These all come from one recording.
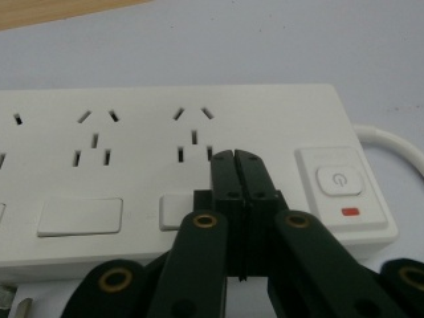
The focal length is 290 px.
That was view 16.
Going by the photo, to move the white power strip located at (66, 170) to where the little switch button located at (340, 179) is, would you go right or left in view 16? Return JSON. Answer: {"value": "right"}
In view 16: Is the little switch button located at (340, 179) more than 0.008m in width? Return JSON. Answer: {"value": true}
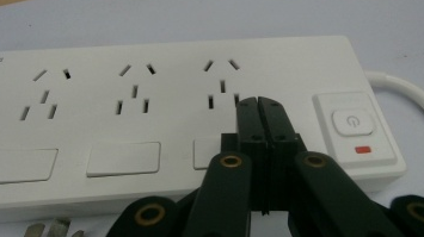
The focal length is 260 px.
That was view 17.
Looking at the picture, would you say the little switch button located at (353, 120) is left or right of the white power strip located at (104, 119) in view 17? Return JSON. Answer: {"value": "right"}
